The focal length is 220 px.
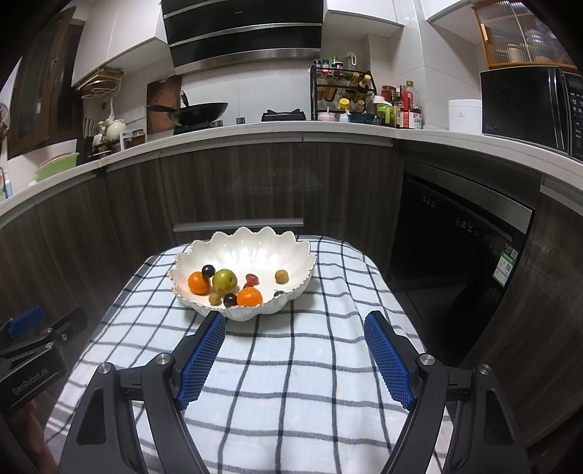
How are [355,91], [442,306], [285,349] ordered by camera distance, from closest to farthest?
[285,349], [442,306], [355,91]

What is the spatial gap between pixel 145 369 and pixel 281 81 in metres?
1.447

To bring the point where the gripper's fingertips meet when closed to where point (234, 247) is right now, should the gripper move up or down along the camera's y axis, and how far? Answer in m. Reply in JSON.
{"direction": "up", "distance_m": 0.046}

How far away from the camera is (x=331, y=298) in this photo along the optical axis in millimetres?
407

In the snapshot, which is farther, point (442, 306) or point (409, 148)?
point (409, 148)

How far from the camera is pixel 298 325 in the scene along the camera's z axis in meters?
0.353

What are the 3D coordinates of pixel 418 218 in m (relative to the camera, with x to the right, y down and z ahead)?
(0.434, -0.118, 0.706)

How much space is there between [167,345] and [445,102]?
1.226m

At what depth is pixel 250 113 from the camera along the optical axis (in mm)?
1153

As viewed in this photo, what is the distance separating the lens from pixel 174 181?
804 mm

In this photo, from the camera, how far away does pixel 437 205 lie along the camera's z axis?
1.889 ft

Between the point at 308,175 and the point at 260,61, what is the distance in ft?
2.963

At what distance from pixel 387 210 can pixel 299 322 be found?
0.717 meters

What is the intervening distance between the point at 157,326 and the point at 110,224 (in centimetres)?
90.0

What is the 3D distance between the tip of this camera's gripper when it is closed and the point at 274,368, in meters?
0.198

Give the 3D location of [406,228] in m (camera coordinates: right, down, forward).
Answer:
(0.434, -0.089, 0.802)

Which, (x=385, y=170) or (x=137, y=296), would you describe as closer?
(x=137, y=296)

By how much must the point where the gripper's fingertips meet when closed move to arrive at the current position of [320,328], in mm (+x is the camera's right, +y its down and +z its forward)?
(39, 87, 213)

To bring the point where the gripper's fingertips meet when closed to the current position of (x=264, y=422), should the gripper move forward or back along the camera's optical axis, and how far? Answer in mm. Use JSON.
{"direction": "forward", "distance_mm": 76}

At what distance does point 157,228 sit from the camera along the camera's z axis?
90.3cm

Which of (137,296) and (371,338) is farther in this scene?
(137,296)

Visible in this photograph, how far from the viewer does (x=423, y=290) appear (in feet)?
2.302

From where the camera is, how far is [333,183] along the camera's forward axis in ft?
2.743

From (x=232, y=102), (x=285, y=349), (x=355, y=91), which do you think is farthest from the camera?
(x=232, y=102)

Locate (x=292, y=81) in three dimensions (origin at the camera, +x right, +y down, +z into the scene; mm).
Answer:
(-21, -1011, 1053)

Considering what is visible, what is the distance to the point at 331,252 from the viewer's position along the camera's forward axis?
553 mm

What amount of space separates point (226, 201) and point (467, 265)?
0.866 meters
